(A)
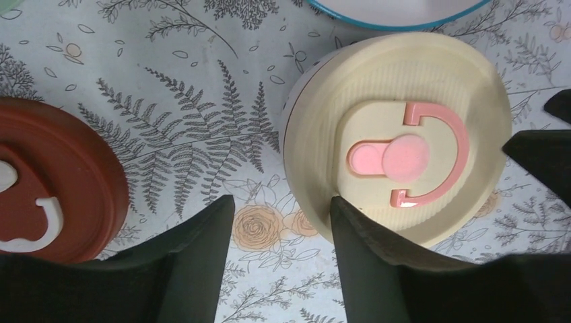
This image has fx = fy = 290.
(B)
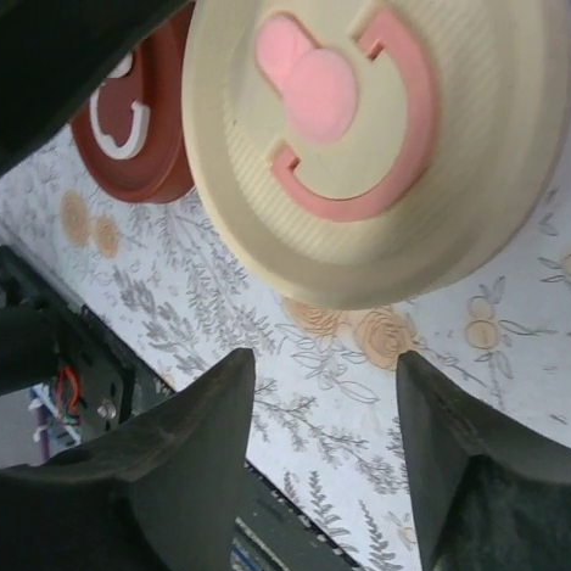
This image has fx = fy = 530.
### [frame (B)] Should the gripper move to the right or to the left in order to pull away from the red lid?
Right.

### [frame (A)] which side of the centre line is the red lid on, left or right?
Left.

